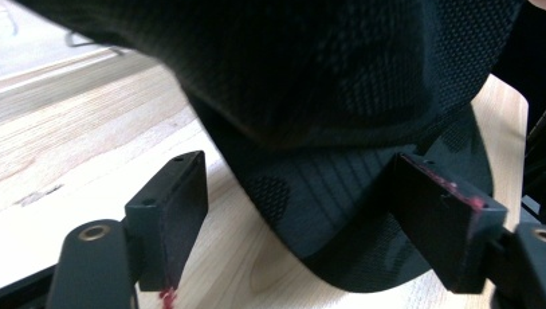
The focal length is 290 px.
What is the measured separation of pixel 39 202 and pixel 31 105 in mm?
65

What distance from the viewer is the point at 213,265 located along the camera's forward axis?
15.0 cm

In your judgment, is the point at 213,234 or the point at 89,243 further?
the point at 213,234

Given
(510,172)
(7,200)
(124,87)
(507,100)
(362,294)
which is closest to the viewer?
(7,200)

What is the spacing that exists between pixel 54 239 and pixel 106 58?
0.132 metres

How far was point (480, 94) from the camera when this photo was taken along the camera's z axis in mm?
357

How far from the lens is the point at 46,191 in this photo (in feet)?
0.477

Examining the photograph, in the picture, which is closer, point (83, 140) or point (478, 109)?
point (83, 140)

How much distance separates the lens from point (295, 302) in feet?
0.497

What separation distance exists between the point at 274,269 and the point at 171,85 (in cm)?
14.7

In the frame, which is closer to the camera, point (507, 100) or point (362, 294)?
point (362, 294)

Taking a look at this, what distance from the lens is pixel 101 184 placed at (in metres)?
0.156

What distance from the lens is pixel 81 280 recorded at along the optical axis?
0.171ft

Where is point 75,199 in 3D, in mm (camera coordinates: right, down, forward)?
(-101, 23, 148)

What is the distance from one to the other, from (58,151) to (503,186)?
34.9cm

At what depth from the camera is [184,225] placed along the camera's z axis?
0.085 metres

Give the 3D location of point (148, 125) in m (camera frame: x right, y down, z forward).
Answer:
(-0.080, -0.019, 0.186)

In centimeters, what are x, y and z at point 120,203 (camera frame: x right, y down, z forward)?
(-8.1, 2.6, 15.3)

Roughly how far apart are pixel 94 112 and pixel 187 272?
0.115 m

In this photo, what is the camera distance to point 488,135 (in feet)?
1.011

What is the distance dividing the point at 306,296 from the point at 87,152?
0.146 m

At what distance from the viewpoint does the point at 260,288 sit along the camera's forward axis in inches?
5.92

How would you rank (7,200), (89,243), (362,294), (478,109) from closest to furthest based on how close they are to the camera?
(89,243) < (7,200) < (362,294) < (478,109)
